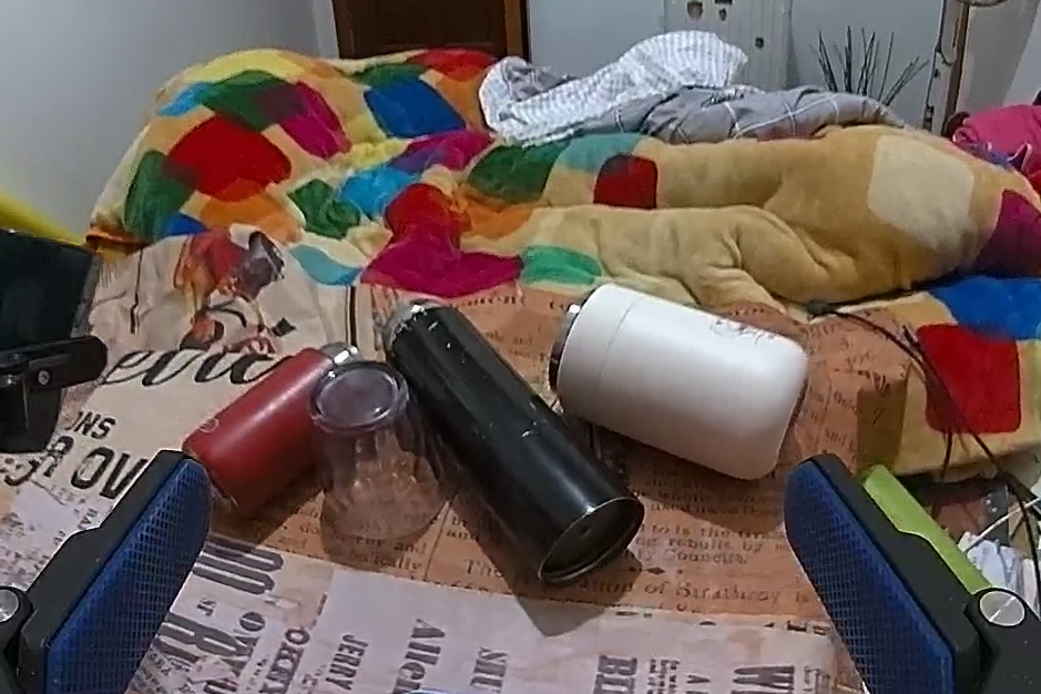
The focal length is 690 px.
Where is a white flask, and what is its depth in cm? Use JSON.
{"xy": [681, 379], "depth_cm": 35.3}
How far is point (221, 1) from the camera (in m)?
2.180
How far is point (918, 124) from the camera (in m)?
1.939
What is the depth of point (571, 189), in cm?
86.4
